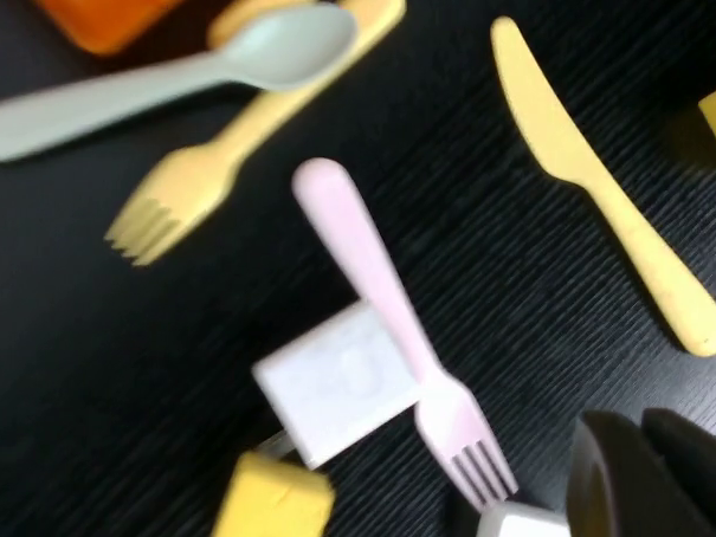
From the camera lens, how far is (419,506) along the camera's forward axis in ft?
0.964

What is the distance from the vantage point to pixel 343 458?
0.292 meters

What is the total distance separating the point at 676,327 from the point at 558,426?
67 mm

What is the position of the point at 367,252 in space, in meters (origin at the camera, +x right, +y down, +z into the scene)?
(0.004, -0.007, 0.296)

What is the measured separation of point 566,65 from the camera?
311mm

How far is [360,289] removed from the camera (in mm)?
295

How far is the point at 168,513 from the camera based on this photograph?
28.2 cm

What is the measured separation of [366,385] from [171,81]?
0.145 meters

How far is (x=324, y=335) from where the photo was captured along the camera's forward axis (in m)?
0.258

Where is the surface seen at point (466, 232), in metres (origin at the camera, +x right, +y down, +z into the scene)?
(0.047, -0.015, 0.303)

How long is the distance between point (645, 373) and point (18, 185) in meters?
0.272

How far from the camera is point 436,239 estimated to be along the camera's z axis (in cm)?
30.2

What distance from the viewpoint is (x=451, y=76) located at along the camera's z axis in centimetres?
30.7

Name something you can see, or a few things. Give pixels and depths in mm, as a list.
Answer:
- knife [594, 192]: 308 mm

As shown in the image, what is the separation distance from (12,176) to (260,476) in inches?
6.11
